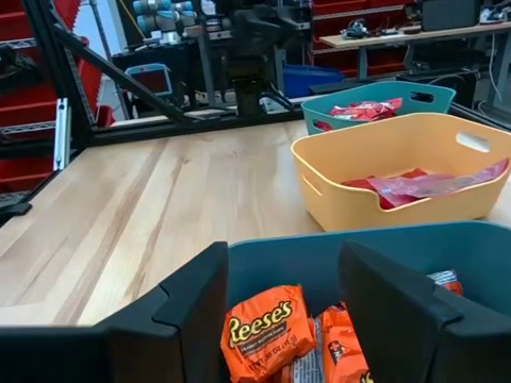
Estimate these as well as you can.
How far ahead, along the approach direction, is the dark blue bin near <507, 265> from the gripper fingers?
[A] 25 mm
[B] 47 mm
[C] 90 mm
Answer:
[C] 90 mm
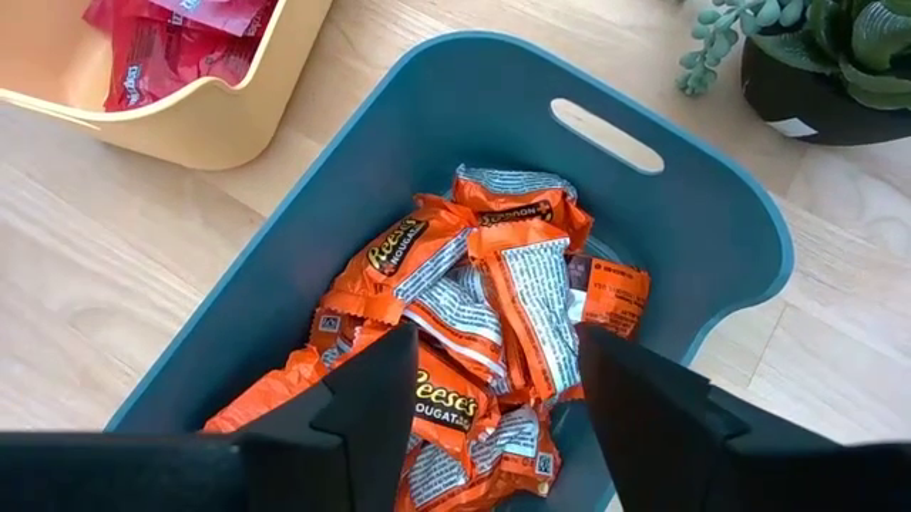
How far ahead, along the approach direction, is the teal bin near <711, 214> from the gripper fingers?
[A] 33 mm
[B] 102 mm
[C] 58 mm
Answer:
[C] 58 mm
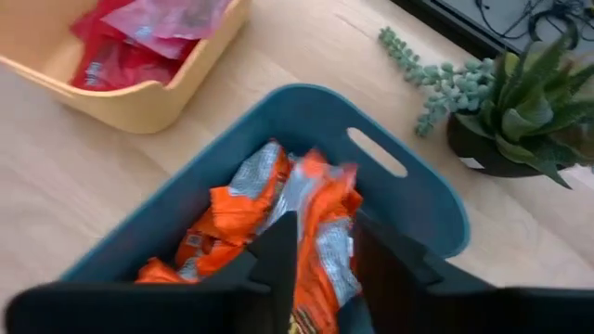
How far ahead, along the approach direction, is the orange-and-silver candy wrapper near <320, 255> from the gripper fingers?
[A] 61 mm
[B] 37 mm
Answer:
[A] 61 mm
